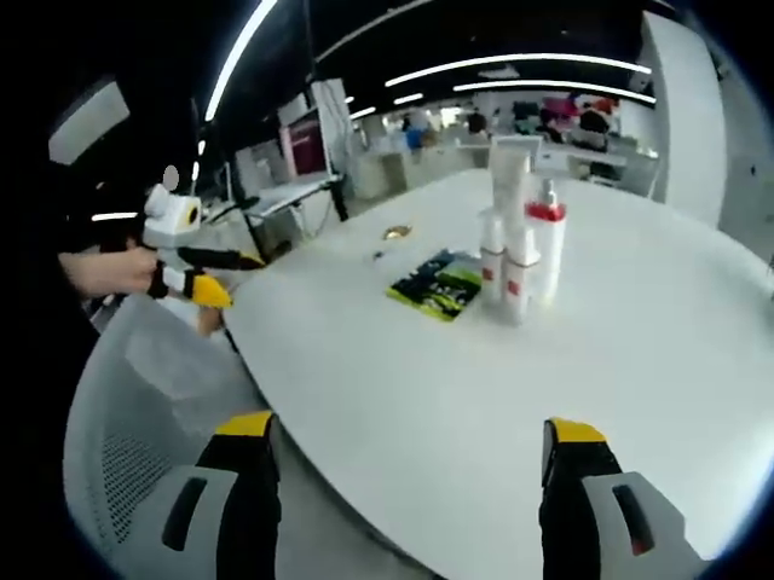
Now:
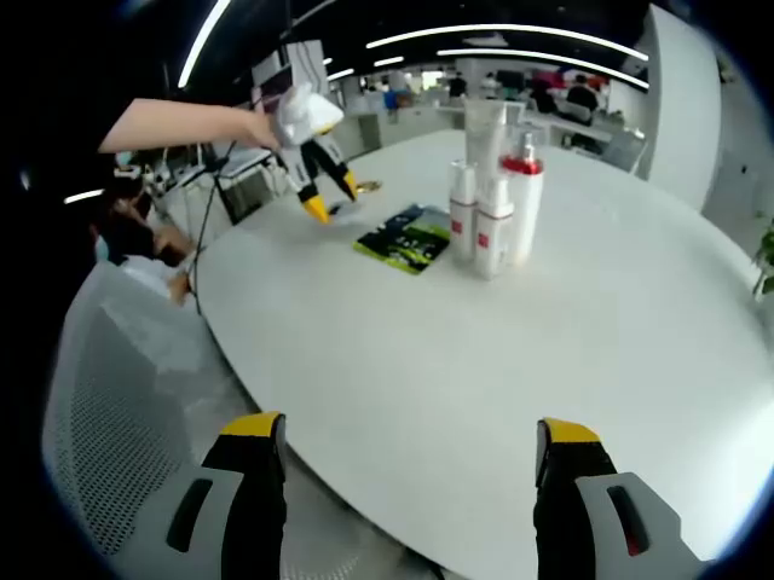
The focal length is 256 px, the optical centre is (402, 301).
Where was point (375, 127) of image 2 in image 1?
[399, 166]
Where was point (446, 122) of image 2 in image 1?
[468, 160]
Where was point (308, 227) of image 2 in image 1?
[342, 272]
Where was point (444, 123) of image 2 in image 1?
[466, 162]
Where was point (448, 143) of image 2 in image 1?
[473, 185]
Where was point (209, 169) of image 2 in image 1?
[240, 206]
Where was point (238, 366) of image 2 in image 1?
[276, 404]
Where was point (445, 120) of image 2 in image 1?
[467, 158]
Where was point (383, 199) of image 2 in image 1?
[414, 244]
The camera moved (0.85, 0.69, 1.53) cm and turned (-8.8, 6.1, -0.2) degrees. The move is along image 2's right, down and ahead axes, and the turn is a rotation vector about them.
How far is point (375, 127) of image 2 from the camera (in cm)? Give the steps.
Match in image 1: (399, 166)
Lens distortion: too large to triangulate
Depth ≈ 271.6 cm
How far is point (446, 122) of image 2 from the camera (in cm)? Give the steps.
Match in image 1: (468, 160)
Lens distortion: too large to triangulate
Depth ≈ 219.7 cm
